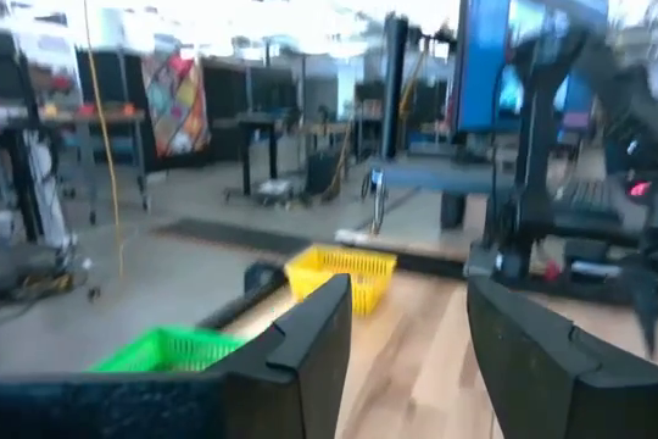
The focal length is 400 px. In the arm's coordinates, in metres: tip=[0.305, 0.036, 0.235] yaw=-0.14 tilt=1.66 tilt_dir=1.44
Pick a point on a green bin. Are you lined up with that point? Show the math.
Green bin: pixel (165, 349)
Spot straight below the gripper: below the picture
Offset right in the picture ≈ -0.231 m
Offset up in the picture ≈ 0.282 m
Picture right, in the arm's axes = (cos(yaw), sin(yaw)) = (cos(-0.14), sin(-0.14)) = (0.990, -0.140)
Picture up, in the arm's axes = (-sin(yaw), cos(yaw)) = (0.140, 0.990)
Move = offset right · picture right + offset up · picture up = -0.231 · (0.990, -0.140) + 0.282 · (0.140, 0.990) = (-0.189, 0.312) m
Target = tip + move = (0.305, 0.036) + (-0.189, 0.312) = (0.116, 0.348) m
Length of the move = √((-0.189)² + 0.312²) = 0.365 m
Lined up (within 0.02 m)? 0.365 ≥ 0.02, so no
